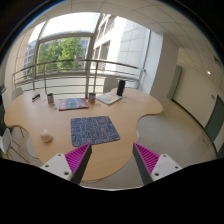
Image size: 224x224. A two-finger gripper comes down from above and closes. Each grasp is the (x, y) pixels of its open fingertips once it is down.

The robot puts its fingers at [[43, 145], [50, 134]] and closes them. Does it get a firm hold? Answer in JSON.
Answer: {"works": false, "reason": "slips"}

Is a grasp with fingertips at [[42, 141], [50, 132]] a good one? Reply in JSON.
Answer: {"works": true}

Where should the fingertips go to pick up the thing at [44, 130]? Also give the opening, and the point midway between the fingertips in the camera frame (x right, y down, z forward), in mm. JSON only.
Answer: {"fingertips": [[41, 139], [51, 133]], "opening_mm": 90, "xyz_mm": [-401, 153, 402]}

